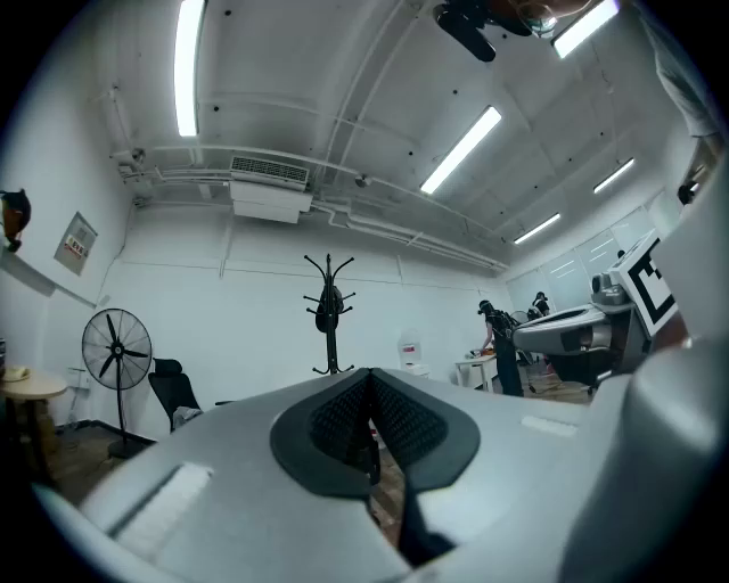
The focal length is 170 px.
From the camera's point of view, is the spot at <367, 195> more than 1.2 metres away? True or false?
True
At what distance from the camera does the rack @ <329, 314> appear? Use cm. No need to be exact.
90 centimetres
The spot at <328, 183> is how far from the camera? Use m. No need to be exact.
2.02 metres
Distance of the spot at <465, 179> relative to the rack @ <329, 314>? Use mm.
3252 millimetres
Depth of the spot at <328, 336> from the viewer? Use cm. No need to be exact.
87 centimetres
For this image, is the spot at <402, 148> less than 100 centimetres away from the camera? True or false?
False
